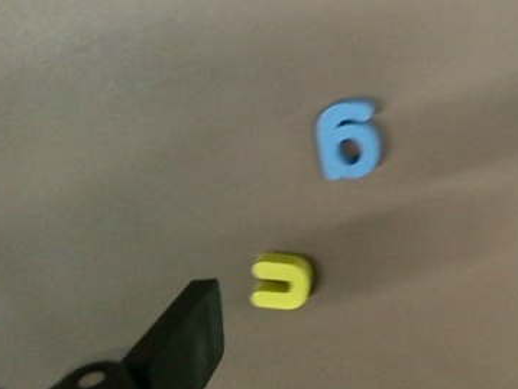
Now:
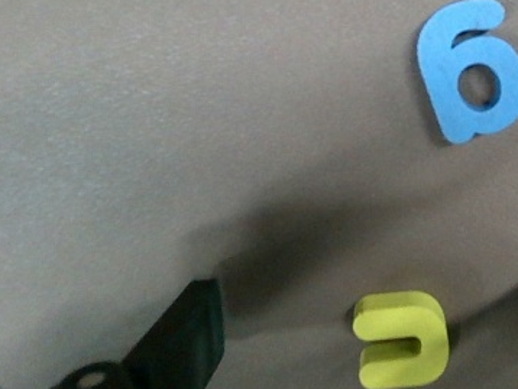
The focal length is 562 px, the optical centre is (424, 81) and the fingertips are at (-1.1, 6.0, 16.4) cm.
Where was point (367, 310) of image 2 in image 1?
[264, 261]
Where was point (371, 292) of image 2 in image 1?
[268, 250]
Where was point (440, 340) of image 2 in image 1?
[303, 286]
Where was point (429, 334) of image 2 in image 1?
[297, 282]
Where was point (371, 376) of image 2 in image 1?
[258, 299]
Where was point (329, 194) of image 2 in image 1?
[254, 191]
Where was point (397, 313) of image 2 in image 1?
[281, 266]
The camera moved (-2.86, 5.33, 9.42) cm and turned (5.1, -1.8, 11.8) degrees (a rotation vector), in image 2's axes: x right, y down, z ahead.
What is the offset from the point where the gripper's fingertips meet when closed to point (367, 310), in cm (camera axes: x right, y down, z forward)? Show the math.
In image 1: (264, 261)
Lens distortion: small
Corrected for the turn = (264, 261) rotated by (-5.1, 1.8, -11.8) degrees = (324, 344)
Shift in x = 324 − 367 = -43 px
Pixels from centre = 324 − 424 = -100 px
Depth = (focal length × move right − pixels from centre × move ahead) ÷ shift = (562 × (-2.86) − (-100) × 9.42) ÷ (-43) = (-1607.32 − (-942)) ÷ (-43) = -665.32 ÷ (-43) = 15.5 cm
Right of the camera = (x − centre x) × depth ÷ focal length = (367 − 424) × 15.5 ÷ 562 = -1.6 cm
Down from the camera = (y − centre y) × depth ÷ focal length = (310 − 81) × 15.5 ÷ 562 = 6.3 cm
From the fingertips = (right, down, depth) − fingertips = (-1.6, 6.3, 15.5) − (-1.1, 6.0, 16.4) = (-0.5, 0.3, -0.9) cm
Between the fingers? yes
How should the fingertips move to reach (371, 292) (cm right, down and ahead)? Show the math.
In image 1: (268, 250)
Lens distortion: small
Corrected for the turn = (268, 250) rotated by (-5.1, 1.8, -11.8) degrees = (326, 332)
Shift in x = 326 − 371 = -45 px
Pixels from centre = 326 − 424 = -98 px
Depth = (focal length × move right − pixels from centre × move ahead) ÷ shift = (562 × (-2.86) − (-98) × 9.42) ÷ (-45) = (-1607.32 − (-923.16)) ÷ (-45) = -684.16 ÷ (-45) = 15.2 cm
Right of the camera = (x − centre x) × depth ÷ focal length = (371 − 424) × 15.2 ÷ 562 = -1.4 cm
Down from the camera = (y − centre y) × depth ÷ focal length = (292 − 81) × 15.2 ÷ 562 = 5.7 cm
From the fingertips = (right, down, depth) − fingertips = (-1.4, 5.7, 15.2) − (-1.1, 6.0, 16.4) = (-0.3, -0.3, -1.2) cm
Between the fingers? yes
